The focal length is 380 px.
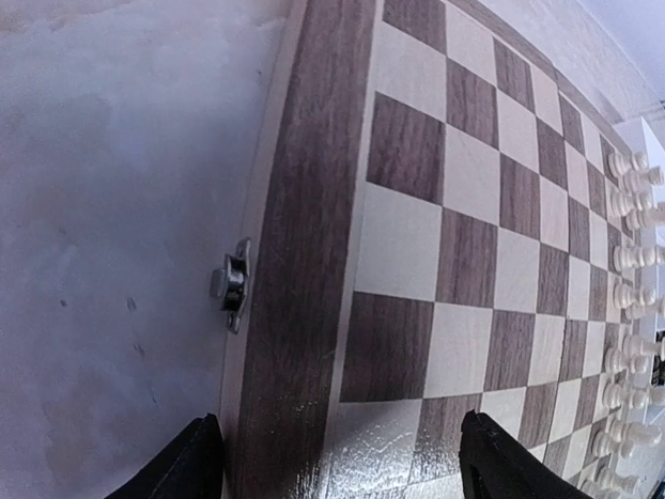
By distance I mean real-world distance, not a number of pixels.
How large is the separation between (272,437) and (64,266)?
74mm

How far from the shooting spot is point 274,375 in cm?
9.3

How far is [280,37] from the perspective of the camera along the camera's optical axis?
0.403ft

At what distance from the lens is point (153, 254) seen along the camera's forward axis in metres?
0.10

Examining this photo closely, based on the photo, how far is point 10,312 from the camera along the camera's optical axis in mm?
77

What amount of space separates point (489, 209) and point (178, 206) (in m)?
0.12

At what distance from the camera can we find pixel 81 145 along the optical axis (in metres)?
0.09

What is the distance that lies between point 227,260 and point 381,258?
0.05 metres

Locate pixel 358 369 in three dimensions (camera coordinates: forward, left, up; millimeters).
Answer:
(107, -8, -35)

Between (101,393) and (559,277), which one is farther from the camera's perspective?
(559,277)

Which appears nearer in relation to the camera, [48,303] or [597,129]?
[48,303]

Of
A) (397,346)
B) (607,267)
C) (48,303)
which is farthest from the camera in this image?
(607,267)

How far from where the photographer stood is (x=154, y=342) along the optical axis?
98mm

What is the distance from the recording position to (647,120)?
38.0cm

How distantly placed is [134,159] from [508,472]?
0.12 meters

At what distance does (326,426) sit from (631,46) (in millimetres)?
663

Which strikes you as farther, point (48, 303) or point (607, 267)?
point (607, 267)

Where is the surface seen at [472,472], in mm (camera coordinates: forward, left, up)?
(83, -37, -59)

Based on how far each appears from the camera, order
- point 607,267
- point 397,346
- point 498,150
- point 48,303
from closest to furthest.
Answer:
point 48,303 < point 397,346 < point 498,150 < point 607,267

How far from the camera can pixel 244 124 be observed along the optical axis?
115 mm

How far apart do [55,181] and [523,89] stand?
206 millimetres

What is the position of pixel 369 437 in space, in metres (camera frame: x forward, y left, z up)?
(0.106, -0.011, -0.058)

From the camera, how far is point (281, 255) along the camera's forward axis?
9.8cm
